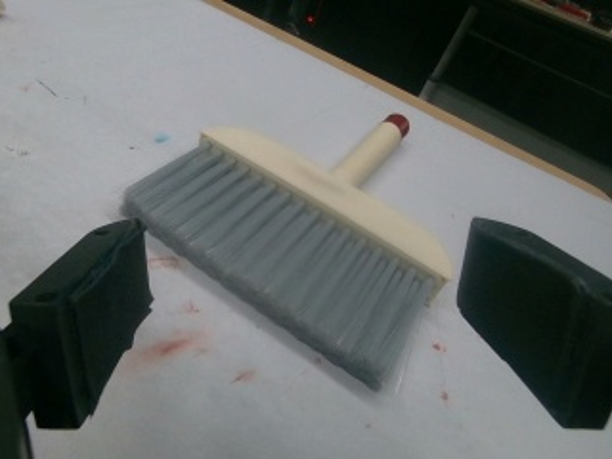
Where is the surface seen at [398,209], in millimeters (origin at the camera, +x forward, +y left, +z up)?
(290, -63, 14)

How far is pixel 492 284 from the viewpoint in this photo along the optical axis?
9.3 centimetres

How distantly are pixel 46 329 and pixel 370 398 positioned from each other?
5.50 inches

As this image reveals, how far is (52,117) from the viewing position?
240mm

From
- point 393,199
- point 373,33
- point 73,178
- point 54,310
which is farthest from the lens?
point 373,33

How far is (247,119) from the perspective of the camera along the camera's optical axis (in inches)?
12.43

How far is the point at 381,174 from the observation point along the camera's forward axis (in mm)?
318

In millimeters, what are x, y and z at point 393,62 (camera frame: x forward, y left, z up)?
(1760, -358, 696)

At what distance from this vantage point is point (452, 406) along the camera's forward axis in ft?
0.60

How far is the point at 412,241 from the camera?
22.5 cm

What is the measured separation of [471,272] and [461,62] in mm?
1660

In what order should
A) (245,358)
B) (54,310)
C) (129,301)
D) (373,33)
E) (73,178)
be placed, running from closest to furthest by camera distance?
(54,310)
(129,301)
(245,358)
(73,178)
(373,33)

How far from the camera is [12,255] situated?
164 mm

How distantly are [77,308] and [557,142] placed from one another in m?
1.75

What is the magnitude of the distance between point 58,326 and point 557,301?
0.279ft

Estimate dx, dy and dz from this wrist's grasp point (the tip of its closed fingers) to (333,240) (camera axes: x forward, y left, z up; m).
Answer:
(0.103, -0.015, 0.003)

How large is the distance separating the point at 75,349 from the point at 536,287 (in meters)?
0.08

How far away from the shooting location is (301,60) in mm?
450

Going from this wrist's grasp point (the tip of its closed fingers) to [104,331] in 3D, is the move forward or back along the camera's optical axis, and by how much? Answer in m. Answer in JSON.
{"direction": "back", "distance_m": 0.038}

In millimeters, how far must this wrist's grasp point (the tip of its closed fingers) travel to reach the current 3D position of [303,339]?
78

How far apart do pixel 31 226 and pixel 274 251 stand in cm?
11.2

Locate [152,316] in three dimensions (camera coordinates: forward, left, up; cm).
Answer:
(16.6, 6.3, -3.6)

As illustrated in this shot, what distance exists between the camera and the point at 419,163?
35.4cm

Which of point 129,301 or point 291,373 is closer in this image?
point 129,301

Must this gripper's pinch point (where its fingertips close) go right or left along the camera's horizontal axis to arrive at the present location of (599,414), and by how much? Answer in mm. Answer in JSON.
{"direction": "right", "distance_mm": 50}

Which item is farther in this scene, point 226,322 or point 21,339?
point 226,322
